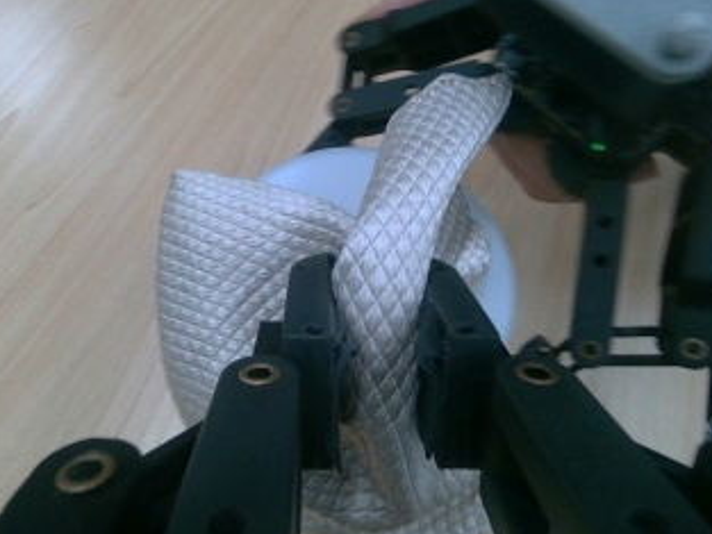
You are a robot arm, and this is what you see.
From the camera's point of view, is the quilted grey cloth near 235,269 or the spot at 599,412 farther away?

the quilted grey cloth near 235,269

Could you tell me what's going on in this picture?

A black robotic gripper holds a silvery, diamond-patterned cloth over a round, pale object on a light wood-grain surface, with another black mechanical device close by.

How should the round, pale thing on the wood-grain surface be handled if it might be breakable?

Gently, with a light, steady grip.

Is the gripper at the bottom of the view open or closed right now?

It's closed on the material between its jaws.

